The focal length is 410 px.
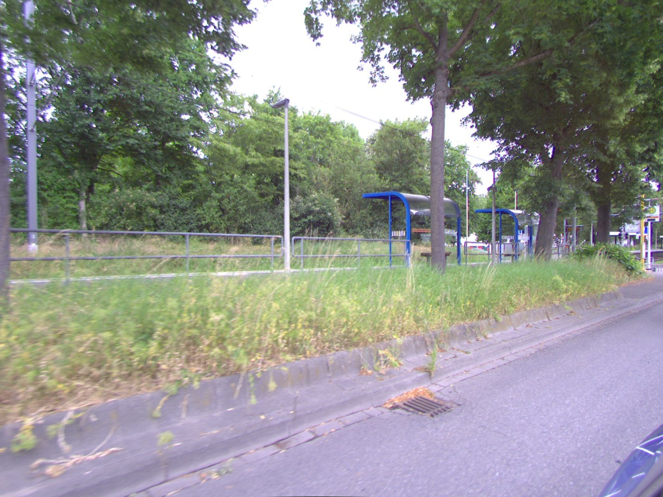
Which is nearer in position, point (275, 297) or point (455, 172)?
point (275, 297)

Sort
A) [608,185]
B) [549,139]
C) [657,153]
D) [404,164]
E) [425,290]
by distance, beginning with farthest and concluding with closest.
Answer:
[404,164] → [608,185] → [657,153] → [549,139] → [425,290]

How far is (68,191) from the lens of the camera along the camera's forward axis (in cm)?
1801

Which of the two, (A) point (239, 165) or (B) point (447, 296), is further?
(A) point (239, 165)

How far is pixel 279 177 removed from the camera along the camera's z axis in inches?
1178

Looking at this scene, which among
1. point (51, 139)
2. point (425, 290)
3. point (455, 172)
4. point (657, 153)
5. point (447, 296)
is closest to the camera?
point (425, 290)

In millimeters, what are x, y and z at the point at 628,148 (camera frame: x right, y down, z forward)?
(11280, -3648, 15937)

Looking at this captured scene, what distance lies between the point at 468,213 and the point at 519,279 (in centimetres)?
3260

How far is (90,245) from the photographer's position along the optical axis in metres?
17.2

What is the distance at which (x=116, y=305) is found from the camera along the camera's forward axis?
3.67 meters

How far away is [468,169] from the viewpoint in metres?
39.0

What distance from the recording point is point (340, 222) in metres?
31.2

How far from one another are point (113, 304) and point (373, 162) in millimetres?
30316

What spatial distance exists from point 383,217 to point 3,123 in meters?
28.8

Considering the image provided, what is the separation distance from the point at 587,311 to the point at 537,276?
1.30m

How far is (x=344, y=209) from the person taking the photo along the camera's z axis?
95.5 ft

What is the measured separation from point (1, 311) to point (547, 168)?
15.4 metres

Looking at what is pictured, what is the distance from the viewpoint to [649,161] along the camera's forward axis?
54.0 ft

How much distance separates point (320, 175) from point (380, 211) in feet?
23.1

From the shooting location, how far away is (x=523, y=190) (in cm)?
1423

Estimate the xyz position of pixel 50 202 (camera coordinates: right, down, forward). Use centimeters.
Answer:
(-1219, -193, 1747)

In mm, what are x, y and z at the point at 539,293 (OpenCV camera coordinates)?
(4146, 866, 8366)

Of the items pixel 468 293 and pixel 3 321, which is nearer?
pixel 3 321
